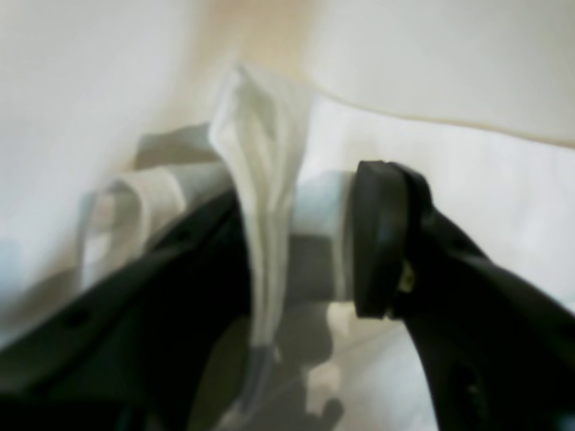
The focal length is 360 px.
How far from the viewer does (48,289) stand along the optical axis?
0.114 m

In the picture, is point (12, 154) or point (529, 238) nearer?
point (12, 154)

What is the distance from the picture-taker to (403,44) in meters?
0.137

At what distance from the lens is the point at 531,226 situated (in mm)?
170

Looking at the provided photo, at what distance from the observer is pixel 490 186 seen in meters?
0.159

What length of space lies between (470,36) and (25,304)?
0.187m

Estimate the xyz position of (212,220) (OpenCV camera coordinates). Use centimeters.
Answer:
(-1.9, 0.1, 9.7)

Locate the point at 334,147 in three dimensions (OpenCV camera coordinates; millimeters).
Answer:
(17, -25, 130)

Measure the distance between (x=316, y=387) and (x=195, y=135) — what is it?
107mm

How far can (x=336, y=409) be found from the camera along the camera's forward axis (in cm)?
15.0

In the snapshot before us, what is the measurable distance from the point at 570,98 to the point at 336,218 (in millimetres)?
144

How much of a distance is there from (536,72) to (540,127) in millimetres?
26

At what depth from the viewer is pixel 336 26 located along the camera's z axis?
5.08 inches

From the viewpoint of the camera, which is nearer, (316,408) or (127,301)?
(127,301)

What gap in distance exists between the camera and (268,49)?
0.406ft

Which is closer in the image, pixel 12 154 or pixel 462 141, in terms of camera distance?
pixel 12 154

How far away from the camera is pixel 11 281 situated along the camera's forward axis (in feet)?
0.365

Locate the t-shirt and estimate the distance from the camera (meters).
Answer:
(494, 190), 0.160 meters
